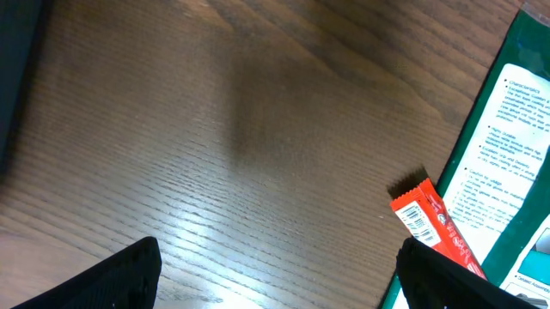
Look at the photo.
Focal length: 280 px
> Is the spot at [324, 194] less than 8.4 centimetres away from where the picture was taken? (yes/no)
no
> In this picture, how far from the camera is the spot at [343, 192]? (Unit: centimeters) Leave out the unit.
20.2
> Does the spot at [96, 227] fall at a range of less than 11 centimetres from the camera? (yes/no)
no
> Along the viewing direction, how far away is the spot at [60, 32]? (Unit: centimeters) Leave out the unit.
18.0
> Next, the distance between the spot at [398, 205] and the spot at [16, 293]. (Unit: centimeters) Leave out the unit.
27.7
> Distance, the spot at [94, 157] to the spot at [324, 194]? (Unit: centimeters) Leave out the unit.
16.1
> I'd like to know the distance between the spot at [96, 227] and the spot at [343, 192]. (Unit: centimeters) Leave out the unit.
17.7
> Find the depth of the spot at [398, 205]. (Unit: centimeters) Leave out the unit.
19.6
